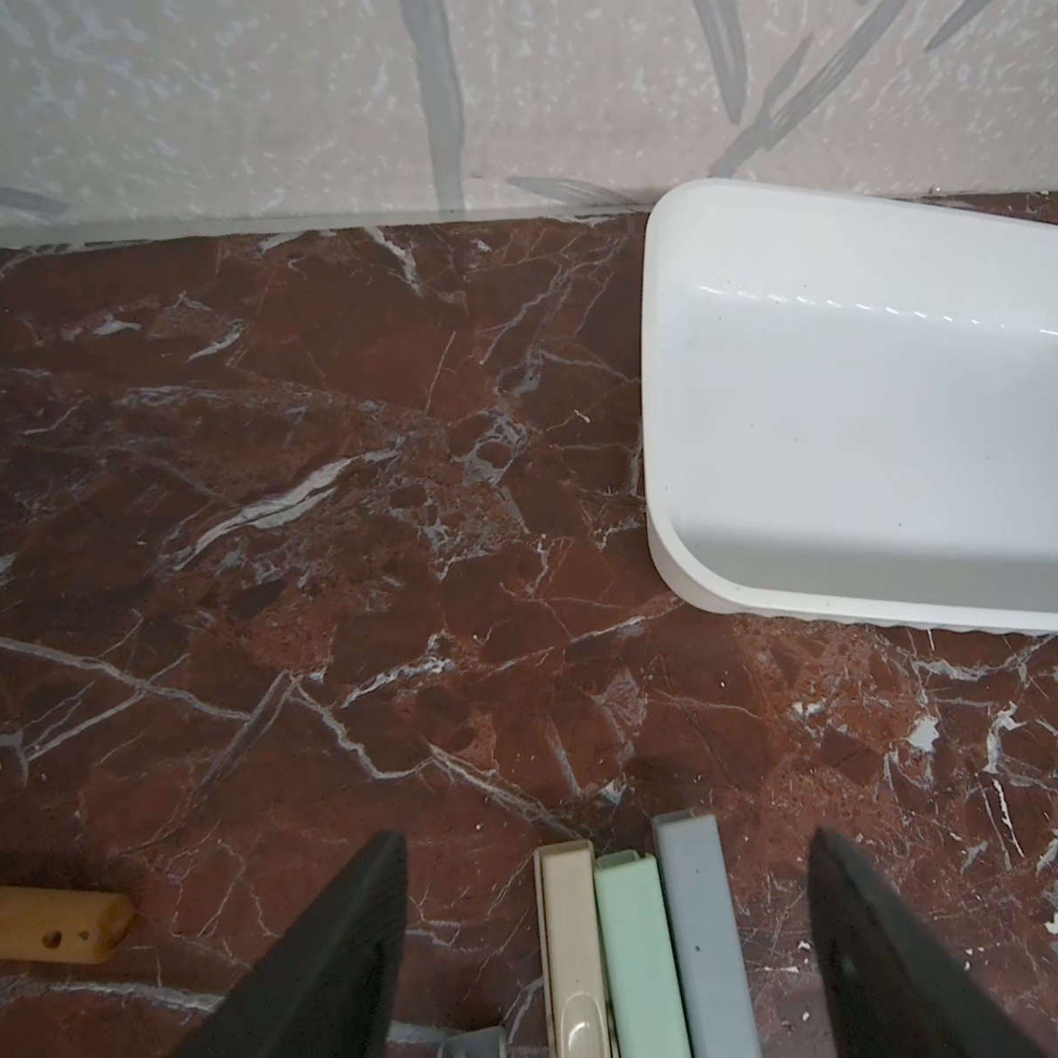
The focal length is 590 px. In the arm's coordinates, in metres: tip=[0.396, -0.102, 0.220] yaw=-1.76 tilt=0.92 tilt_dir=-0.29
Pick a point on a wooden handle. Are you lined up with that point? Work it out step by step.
Wooden handle: at (3, 920)
Where the gripper would land if it went straight down: (548, 839)
Error right in the picture ~ -0.209 m
Error up in the picture ~ -0.026 m
Picture right, in the arm's axes = (cos(yaw), sin(yaw)) = (cos(-1.76), sin(-1.76)) = (-0.188, -0.982)
Picture up, in the arm's axes = (-sin(yaw), cos(yaw)) = (0.982, -0.188)
Move = error right * picture right + error up * picture up = -0.209 * (-0.188, -0.982) + (-0.026) * (0.982, -0.188) = (0.014, 0.210) m
Target = tip + move = (0.396, -0.102) + (0.014, 0.210) = (0.410, 0.108) m
Distance to move = sqrt(0.014**2 + 0.210**2) = 0.210 m
Lined up (within 0.02 m)? 0.210 >= 0.02, so no
